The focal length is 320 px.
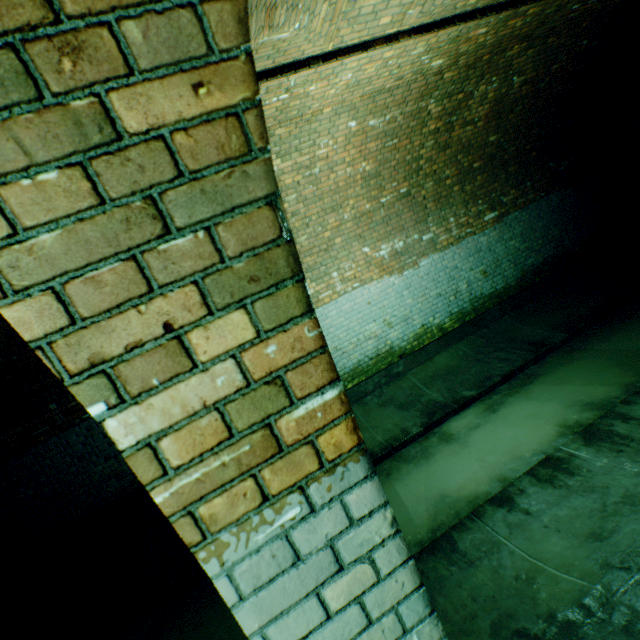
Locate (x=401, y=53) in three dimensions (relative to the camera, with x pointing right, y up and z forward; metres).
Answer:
(0.93, 3.03, 3.63)

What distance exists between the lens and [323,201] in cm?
549

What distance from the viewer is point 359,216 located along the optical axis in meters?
5.93

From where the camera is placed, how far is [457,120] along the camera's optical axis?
577 cm

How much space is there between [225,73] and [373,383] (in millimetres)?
5903

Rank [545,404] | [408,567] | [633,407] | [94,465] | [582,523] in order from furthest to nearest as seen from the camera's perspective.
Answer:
[94,465], [545,404], [633,407], [582,523], [408,567]

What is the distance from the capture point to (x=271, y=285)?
74cm

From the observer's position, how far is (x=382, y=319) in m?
6.32

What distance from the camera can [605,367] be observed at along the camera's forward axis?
453 cm

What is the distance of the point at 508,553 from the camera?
2.59 metres

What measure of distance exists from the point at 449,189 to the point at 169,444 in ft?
23.4

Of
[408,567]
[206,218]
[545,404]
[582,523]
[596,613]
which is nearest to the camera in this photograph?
[206,218]

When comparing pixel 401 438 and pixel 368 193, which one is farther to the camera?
pixel 368 193

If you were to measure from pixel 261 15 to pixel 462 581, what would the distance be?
4.11 metres

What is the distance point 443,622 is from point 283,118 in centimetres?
503

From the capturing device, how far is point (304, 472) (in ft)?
2.62

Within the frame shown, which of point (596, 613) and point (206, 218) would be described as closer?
point (206, 218)

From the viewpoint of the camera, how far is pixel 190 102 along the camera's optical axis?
2.09 ft

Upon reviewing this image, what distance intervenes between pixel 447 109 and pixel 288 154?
9.94 feet

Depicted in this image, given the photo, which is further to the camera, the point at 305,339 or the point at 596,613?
the point at 596,613

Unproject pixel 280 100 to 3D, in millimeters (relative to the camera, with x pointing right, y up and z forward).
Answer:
(-427, 2374, 3461)

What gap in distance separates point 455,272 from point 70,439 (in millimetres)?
7519

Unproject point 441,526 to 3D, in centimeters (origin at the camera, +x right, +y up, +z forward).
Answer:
(125, -213, 330)
